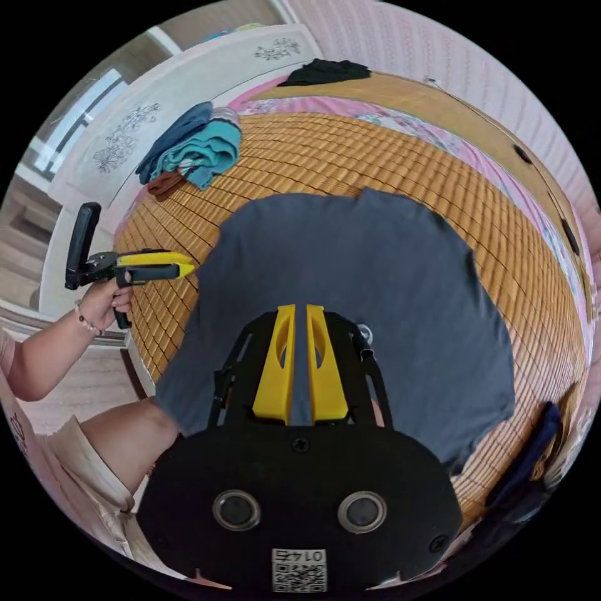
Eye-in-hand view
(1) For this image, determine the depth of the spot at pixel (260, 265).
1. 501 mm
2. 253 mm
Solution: 2. 253 mm
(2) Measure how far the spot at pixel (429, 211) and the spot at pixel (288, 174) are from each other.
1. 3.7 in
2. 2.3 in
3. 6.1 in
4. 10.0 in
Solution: 4. 10.0 in
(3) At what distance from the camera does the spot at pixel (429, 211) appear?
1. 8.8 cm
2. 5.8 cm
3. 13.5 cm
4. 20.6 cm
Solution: 4. 20.6 cm
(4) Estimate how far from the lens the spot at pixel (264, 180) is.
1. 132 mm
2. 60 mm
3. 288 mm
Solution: 3. 288 mm
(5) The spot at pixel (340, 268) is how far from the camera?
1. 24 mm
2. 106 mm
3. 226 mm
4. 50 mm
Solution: 3. 226 mm
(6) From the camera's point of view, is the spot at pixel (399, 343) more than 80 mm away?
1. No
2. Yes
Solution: 2. Yes
